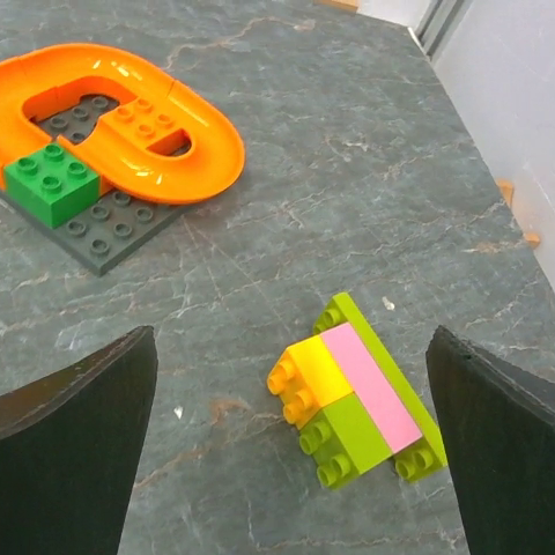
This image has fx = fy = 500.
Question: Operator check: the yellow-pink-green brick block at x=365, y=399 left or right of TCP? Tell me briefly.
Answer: right

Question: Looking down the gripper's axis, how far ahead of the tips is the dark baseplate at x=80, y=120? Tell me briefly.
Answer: 17.9cm along the approach axis.

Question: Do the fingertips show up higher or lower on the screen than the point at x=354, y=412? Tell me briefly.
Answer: The fingertips are higher in the frame.

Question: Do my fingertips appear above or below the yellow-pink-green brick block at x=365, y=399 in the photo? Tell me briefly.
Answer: In the photo, the fingertips are above the yellow-pink-green brick block at x=365, y=399.

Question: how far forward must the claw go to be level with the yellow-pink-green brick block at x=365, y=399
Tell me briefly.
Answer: Around 1.9cm forward.

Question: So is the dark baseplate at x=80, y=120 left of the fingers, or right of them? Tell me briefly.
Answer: left

